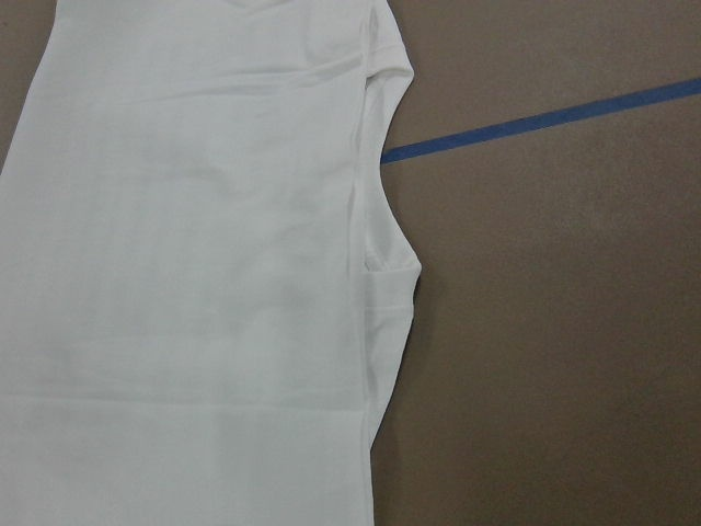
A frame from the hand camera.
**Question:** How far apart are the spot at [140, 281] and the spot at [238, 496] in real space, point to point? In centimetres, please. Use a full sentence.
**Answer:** In the real scene, the spot at [140, 281] and the spot at [238, 496] are separated by 15.7 centimetres, point to point.

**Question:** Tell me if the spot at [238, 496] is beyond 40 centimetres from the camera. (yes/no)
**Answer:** no

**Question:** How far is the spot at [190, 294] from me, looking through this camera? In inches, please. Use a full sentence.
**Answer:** In this image, the depth of the spot at [190, 294] is roughly 12.8 inches.

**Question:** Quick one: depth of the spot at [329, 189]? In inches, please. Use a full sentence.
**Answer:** Looking through the camera, the spot at [329, 189] is about 12.7 inches away.

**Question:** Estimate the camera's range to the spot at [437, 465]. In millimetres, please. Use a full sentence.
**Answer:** The spot at [437, 465] sits 245 millimetres from the camera.

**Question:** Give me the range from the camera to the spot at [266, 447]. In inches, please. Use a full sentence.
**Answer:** Measured from the camera, the spot at [266, 447] is 10.7 inches away.

